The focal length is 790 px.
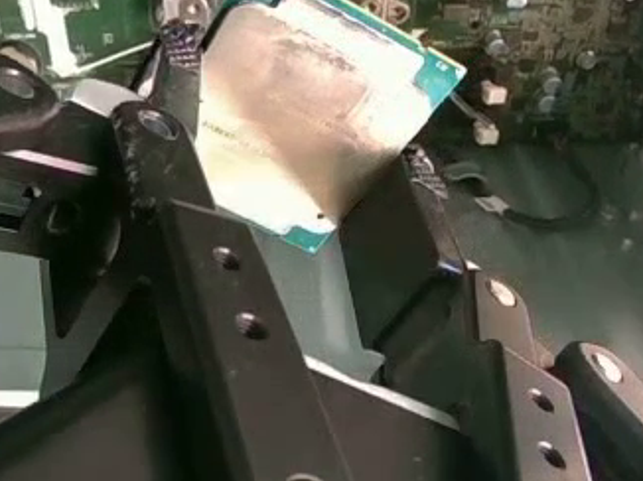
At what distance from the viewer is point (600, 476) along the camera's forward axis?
0.11 metres

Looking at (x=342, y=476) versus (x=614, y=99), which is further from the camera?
(x=614, y=99)

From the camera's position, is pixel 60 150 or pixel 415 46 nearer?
pixel 60 150

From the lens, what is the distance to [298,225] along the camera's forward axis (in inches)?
6.31

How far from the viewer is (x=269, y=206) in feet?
0.51

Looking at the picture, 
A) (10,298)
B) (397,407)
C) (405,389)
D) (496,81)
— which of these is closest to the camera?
(397,407)

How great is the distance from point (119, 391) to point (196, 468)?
0.035 feet

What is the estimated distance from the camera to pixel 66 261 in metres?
0.11

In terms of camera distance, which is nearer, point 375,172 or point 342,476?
point 342,476

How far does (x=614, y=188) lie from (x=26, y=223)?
0.28 m

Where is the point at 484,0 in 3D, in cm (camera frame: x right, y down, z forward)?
(6.5, -9.6, 31.6)

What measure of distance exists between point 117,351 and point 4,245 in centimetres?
2.3

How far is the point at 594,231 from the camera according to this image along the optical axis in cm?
31.8

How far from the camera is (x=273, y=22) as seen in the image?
0.429 ft

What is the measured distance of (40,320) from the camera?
0.26m

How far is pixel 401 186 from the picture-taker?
145 mm

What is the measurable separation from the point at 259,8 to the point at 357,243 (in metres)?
0.05

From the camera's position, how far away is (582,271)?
0.30m

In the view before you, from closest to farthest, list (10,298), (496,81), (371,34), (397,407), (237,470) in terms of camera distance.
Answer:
(237,470), (397,407), (371,34), (10,298), (496,81)

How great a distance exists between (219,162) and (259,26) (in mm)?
29

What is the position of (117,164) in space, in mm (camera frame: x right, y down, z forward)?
(-27, -10, 103)

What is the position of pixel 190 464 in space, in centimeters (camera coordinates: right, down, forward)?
(-1.2, 2.0, 6.9)
